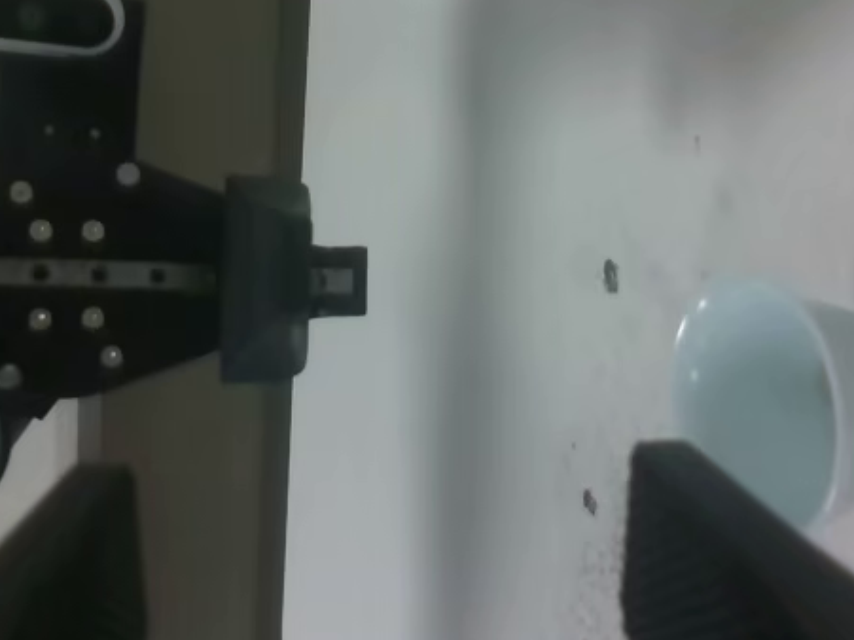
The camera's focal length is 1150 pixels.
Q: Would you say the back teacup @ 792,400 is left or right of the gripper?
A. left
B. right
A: B.
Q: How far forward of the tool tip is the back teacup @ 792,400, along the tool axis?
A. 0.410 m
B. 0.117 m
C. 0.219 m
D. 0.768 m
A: B.
